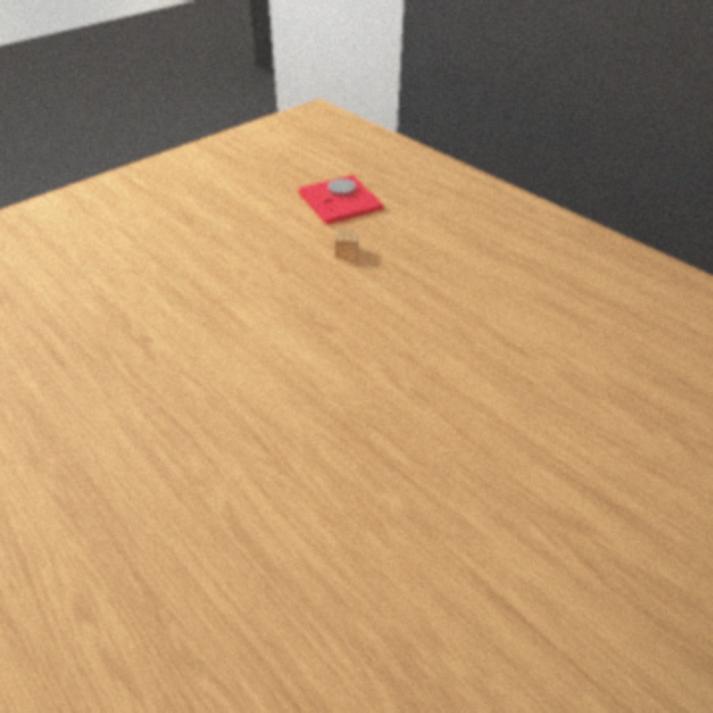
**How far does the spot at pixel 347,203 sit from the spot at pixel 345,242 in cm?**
14

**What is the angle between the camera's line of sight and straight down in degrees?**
47

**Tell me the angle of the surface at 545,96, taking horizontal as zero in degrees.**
90

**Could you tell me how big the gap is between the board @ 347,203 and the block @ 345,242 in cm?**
6

